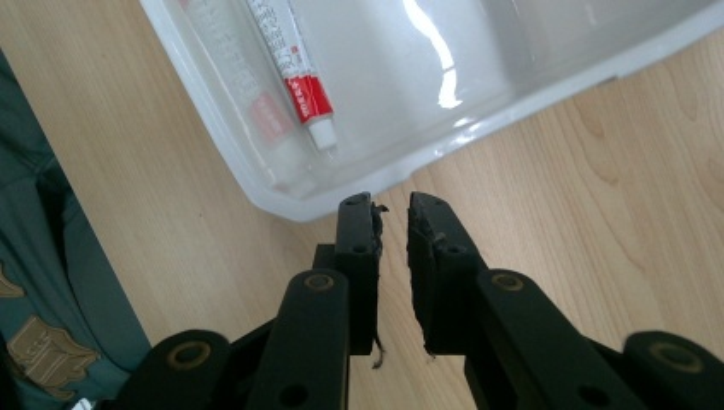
Q: distance from camera to the white cap located at [323, 135] in m? A rough figure will do. Tell me briefly.
A: Estimated at 0.24 m.
Q: distance from camera to the surface at [477, 40] in m? A rough figure will do. Tell me briefly.
A: Estimated at 0.23 m.
Q: distance from camera to the surface at [227, 146] in m? A rough figure will do. Tell me briefly.
A: Estimated at 0.12 m.
Q: distance from camera to the surface at [41, 89] in m? A rough figure will do. Tell me briefly.
A: Estimated at 0.25 m.
Q: distance from camera to the surface at [332, 142] in m? A rough figure will do. Tell me briefly.
A: Estimated at 0.24 m.
Q: distance from camera to the surface at [600, 190] in m? A rough figure will do. Tell me briefly.
A: Estimated at 0.25 m.
Q: Depth to the surface at [552, 35], please. Report lengths in m. A rough figure will do. Answer in a sentence.
A: The camera is 0.23 m from the surface at [552, 35].
